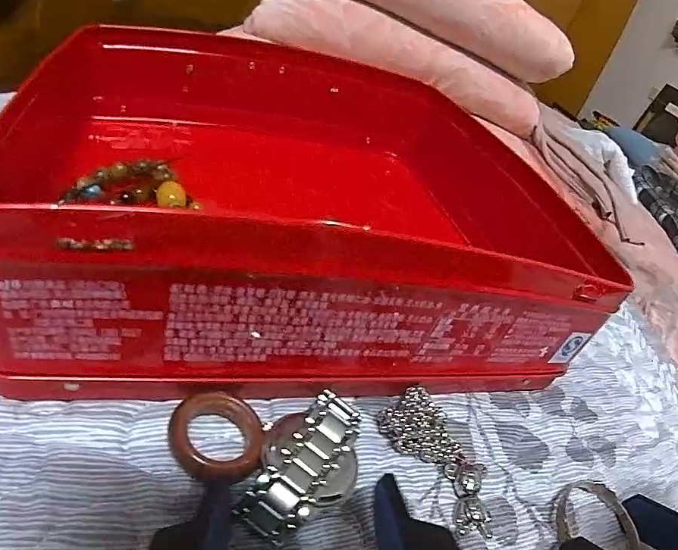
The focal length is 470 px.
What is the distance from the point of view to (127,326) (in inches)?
4.28

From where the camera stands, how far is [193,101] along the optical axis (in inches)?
11.30

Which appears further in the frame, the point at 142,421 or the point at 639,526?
the point at 639,526

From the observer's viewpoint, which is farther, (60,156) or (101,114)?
(101,114)

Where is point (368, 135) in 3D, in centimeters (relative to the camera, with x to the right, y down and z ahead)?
(2.4, -10.8, 34.6)

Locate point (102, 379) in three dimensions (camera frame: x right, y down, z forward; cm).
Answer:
(-6.6, 2.7, 11.6)

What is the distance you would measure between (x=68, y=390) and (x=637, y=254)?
3.212 feet

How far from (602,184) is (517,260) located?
868 millimetres

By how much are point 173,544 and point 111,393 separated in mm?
63

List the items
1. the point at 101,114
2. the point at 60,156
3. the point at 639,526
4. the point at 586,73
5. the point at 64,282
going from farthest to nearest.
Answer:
the point at 586,73 → the point at 101,114 → the point at 60,156 → the point at 639,526 → the point at 64,282

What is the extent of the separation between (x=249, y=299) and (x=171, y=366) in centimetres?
3.2

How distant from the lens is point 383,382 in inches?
6.23

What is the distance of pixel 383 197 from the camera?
0.973 feet

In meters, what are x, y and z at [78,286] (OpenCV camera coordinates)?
(-0.060, 0.001, 0.096)

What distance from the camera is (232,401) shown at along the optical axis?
13.2 centimetres

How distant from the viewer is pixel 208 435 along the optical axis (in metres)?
0.129

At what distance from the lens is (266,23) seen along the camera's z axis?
81.9 cm

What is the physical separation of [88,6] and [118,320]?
2633 millimetres

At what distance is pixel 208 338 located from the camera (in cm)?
12.0

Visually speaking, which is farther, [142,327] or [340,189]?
[340,189]

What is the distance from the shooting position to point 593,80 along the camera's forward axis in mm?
2932

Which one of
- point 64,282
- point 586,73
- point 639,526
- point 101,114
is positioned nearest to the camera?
point 64,282

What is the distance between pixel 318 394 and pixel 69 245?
9.4 cm
